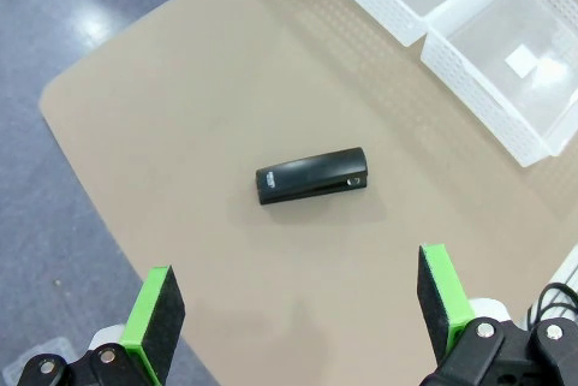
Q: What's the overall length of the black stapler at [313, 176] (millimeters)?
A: 114 millimeters
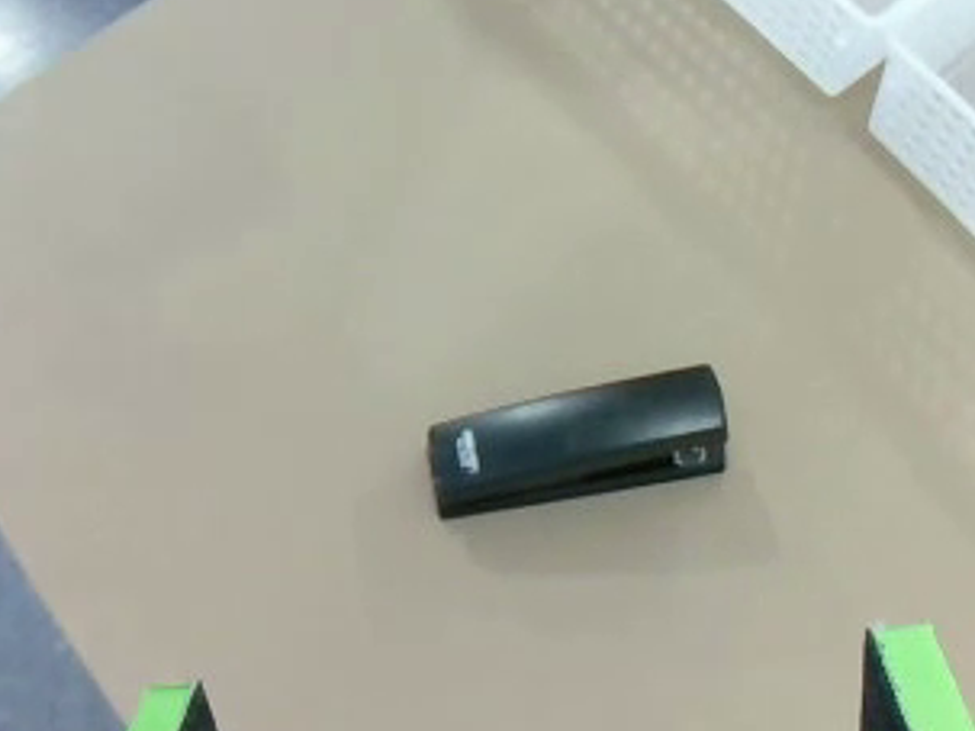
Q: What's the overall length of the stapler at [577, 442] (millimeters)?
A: 114 millimeters
